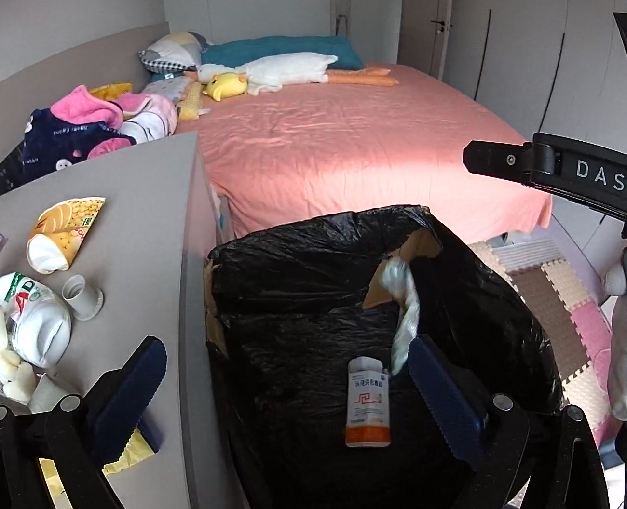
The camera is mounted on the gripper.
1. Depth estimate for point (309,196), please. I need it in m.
0.869 meters
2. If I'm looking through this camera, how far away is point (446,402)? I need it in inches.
3.0 inches
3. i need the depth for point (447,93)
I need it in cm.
144.3 centimeters
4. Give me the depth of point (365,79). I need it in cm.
142.4 centimeters
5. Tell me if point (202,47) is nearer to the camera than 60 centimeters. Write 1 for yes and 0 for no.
0
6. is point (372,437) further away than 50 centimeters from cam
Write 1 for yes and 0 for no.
0
